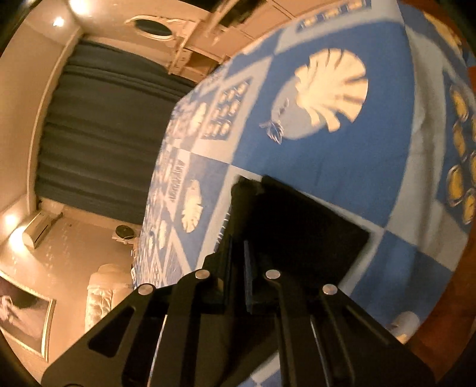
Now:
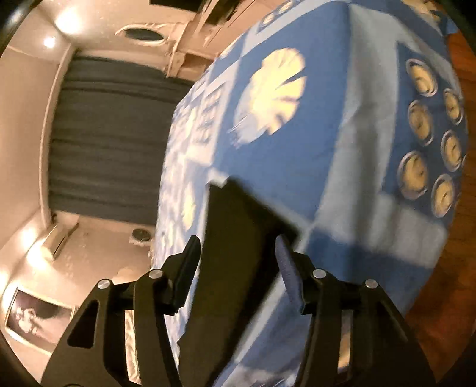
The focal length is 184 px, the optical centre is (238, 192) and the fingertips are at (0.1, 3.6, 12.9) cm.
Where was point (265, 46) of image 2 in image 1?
[309, 46]
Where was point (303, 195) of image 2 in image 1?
[373, 199]
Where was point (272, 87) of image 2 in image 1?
[325, 85]
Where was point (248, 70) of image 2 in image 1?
[288, 66]
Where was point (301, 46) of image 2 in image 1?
[358, 52]
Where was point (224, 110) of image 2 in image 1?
[252, 105]
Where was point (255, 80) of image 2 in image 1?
[300, 76]
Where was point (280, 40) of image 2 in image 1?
[330, 43]
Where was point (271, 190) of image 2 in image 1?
[329, 191]
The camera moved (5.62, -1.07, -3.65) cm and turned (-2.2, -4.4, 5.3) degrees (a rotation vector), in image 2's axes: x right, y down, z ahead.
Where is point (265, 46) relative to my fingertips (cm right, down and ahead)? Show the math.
Same point in image 1: (309, 46)
Lens distortion: too large to triangulate
Estimated depth ≈ 20.7 cm
Right of the camera ≈ 4.0 cm
Down from the camera ≈ -21.6 cm
From the fingertips = (right, down, depth) − fingertips = (4.0, -21.6, 20.7) − (0.1, 3.6, 12.9) = (3.9, -25.2, 7.8) cm
Between the fingers? no
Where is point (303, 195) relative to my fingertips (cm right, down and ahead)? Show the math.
Same point in image 1: (373, 199)
Lens distortion: too large to triangulate
Estimated depth ≈ 13.7 cm
Right of the camera ≈ 5.1 cm
Down from the camera ≈ 0.2 cm
From the fingertips = (right, down, depth) − fingertips = (5.1, 0.2, 13.7) − (0.1, 3.6, 12.9) = (5.0, -3.4, 0.8) cm
Between the fingers? no
